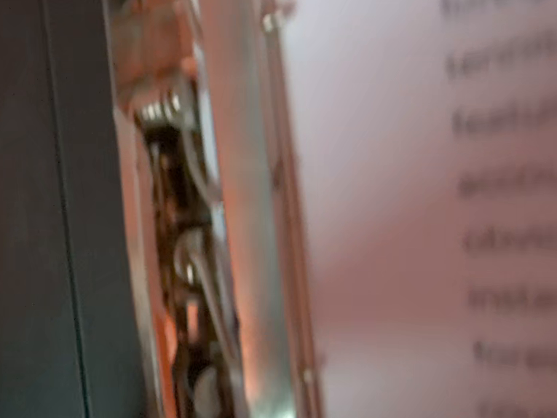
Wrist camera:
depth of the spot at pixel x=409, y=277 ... 8 centimeters
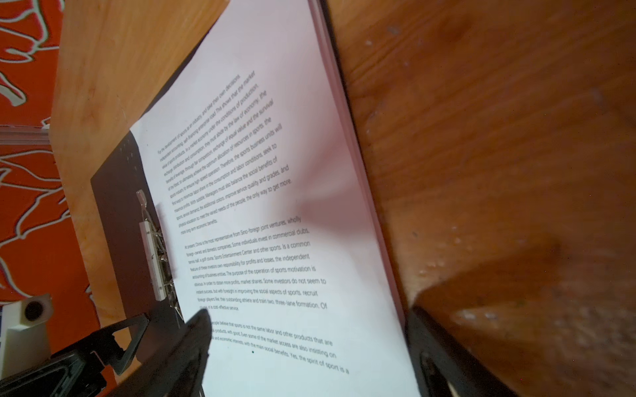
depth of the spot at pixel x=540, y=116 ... 7 centimeters
